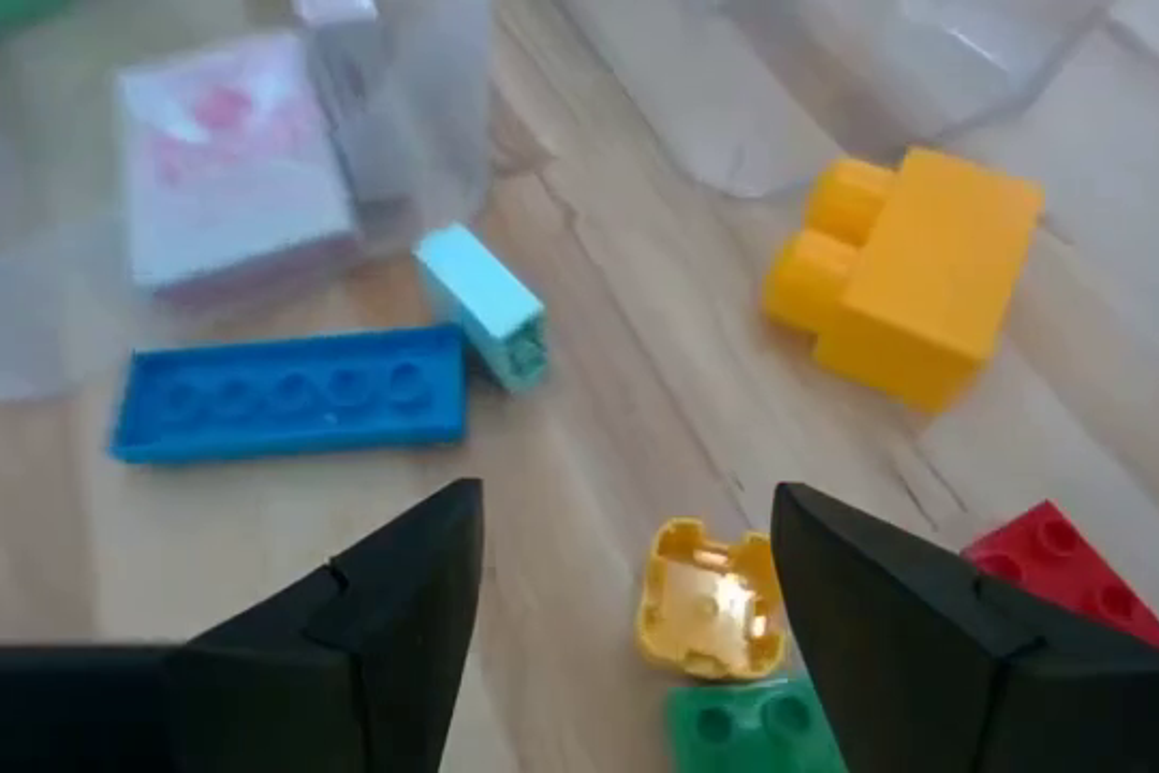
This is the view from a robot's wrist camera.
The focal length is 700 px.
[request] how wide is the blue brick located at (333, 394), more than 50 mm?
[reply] no
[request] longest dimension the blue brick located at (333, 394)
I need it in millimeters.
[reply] about 98 mm
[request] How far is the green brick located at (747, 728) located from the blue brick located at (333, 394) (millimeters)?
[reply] about 135 mm
